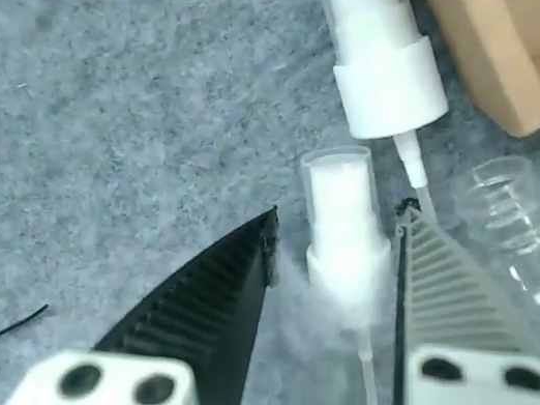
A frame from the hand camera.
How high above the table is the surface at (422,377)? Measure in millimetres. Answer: Its height is 61 mm.
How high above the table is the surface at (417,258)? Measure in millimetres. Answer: Its height is 29 mm.
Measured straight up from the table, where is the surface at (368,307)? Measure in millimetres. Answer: It's 19 mm up.
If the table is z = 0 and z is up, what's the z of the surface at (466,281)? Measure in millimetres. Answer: It's 38 mm up.
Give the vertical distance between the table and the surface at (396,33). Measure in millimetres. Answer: Its height is 19 mm.
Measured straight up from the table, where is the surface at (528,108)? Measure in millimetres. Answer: Its height is 43 mm.
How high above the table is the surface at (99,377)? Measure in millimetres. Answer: It's 62 mm up.
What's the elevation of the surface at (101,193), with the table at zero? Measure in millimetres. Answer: It's 0 mm up.
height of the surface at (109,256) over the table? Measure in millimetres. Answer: It's 0 mm up.
